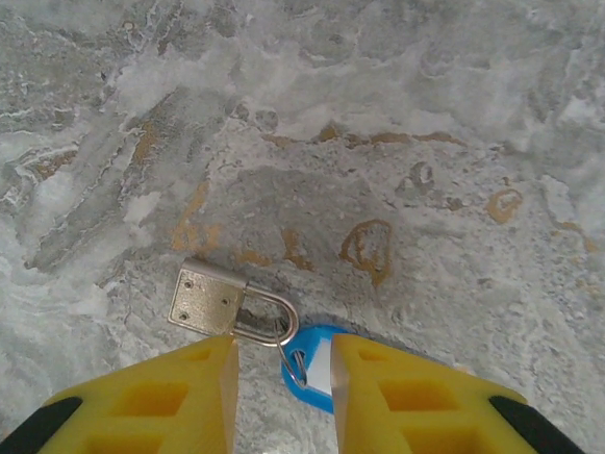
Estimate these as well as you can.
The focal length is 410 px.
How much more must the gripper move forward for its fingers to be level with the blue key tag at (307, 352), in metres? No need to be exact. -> The approach-axis offset between the TCP and the blue key tag at (307, 352) is 0.01 m.
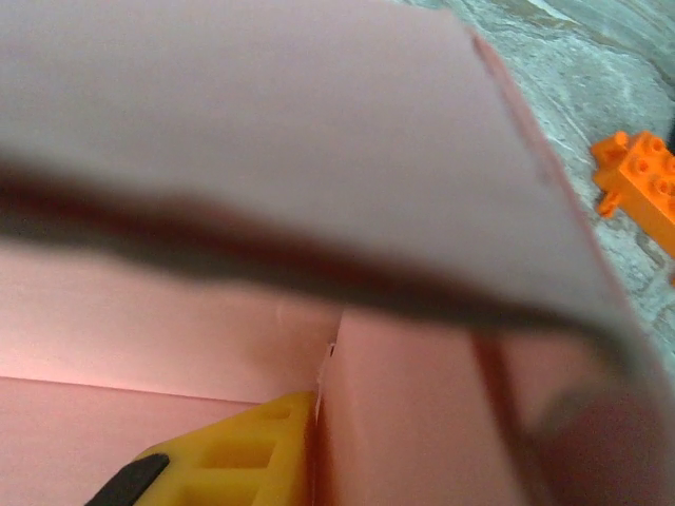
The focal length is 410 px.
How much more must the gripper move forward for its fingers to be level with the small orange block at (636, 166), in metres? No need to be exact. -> The approach-axis offset between the TCP and the small orange block at (636, 166) is 0.14 m.
